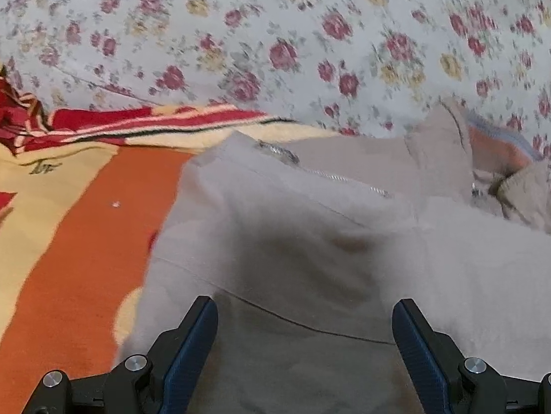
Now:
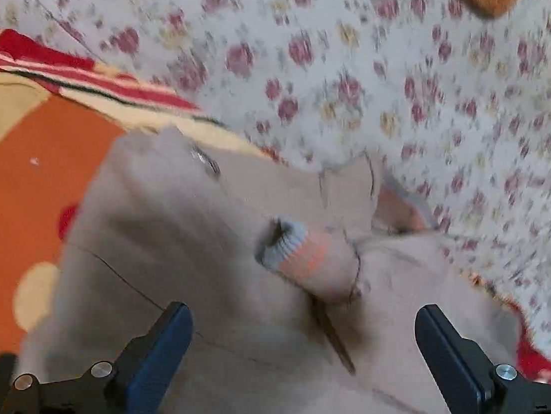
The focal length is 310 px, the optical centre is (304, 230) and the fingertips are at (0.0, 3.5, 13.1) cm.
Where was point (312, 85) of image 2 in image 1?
[362, 54]
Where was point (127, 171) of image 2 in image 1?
[200, 181]
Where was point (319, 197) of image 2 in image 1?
[410, 159]
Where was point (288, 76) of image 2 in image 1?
[336, 54]
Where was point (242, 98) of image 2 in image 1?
[301, 90]
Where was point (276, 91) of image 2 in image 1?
[330, 72]
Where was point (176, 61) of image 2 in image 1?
[225, 78]
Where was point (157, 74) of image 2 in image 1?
[212, 97]
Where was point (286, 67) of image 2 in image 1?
[329, 47]
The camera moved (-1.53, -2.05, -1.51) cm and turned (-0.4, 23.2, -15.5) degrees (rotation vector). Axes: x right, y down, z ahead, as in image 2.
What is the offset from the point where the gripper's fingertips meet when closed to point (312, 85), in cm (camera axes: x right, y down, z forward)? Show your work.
In image 1: (362, 54)
Lens distortion: too large to triangulate
Depth by eye ~ 27.7 cm
Right of the camera ~ 0.8 cm
Down from the camera ~ -14.0 cm
From the fingertips = (right, down, depth) - fingertips = (0.8, -14.0, 27.7) - (0.0, 3.5, 13.1) = (0.8, -17.5, 14.6) cm
If I closed now, would that point be between the fingertips? no
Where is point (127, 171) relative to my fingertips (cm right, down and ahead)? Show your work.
In image 1: (200, 181)
Lens distortion: too large to triangulate
Depth by eye ~ 16.2 cm
Right of the camera ~ -10.6 cm
Down from the camera ~ -3.6 cm
From the fingertips = (right, down, depth) - fingertips = (-10.6, -3.6, 16.2) - (0.0, 3.5, 13.1) = (-10.6, -7.1, 3.1) cm
If I closed now, would that point be between the fingertips? no
